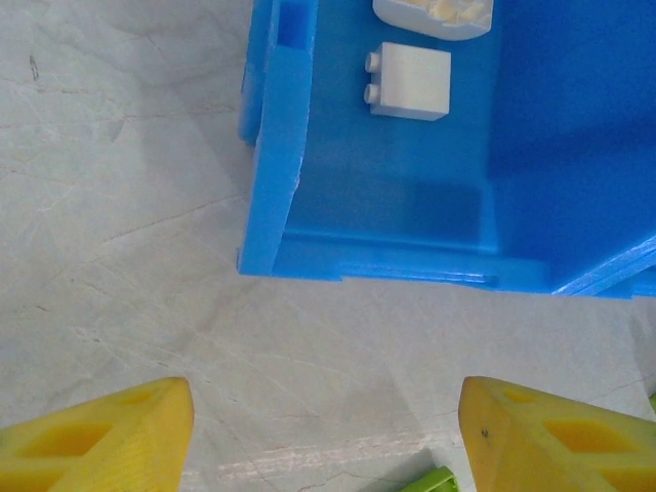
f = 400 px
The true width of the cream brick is 0.041 metres.
